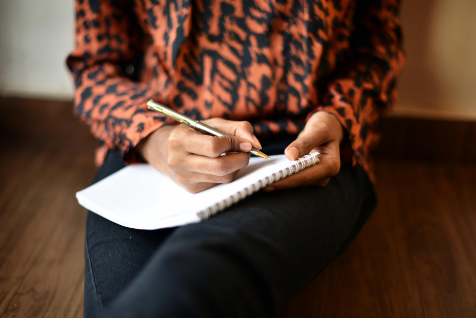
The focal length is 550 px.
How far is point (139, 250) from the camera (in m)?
0.519
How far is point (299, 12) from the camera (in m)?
0.591
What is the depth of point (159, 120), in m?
0.573
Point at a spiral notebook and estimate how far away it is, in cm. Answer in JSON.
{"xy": [175, 202], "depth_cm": 52.2}
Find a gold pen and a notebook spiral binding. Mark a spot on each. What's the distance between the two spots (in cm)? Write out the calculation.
Gold pen: at (195, 123), depth ≈ 53.4 cm
Notebook spiral binding: at (259, 185), depth ≈ 49.5 cm
Offset in the image plane ≈ 8.4 cm
Depth offset = 53.4 - 49.5 = 3.9 cm
Total distance = √(offset in the image plane² + depth offset²) = √(8.4² + 3.9²) = 9.3 cm
